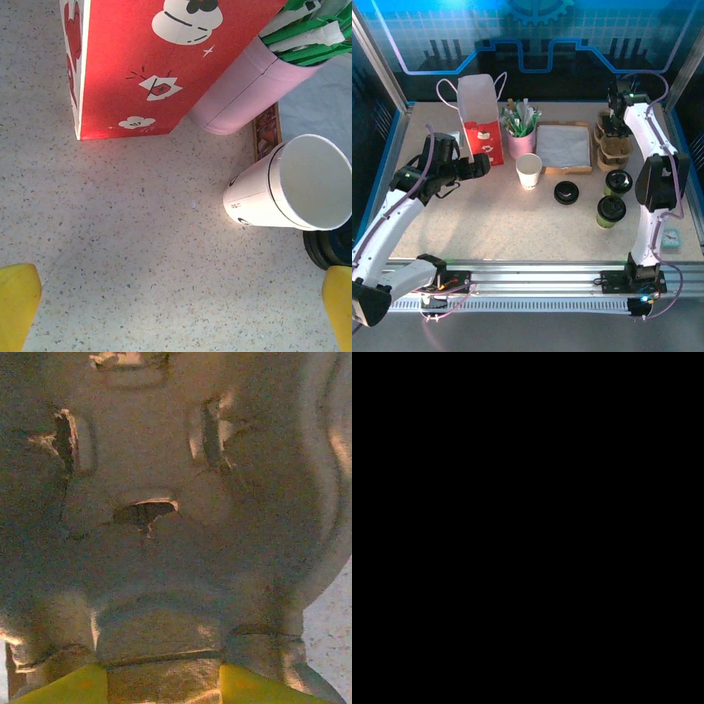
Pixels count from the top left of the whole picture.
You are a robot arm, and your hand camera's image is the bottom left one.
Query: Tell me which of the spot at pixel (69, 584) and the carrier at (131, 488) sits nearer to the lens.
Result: the spot at pixel (69, 584)
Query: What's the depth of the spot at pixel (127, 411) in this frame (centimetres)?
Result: ~11.6 cm
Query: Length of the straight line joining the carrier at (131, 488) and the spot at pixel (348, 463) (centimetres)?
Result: ~6.2 cm
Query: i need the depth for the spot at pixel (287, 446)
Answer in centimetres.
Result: ~9.1 cm
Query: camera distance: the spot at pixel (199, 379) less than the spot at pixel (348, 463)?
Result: no
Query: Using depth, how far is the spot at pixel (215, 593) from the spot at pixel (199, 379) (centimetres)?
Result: ~6.5 cm
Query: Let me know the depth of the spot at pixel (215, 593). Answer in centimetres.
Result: ~8.9 cm
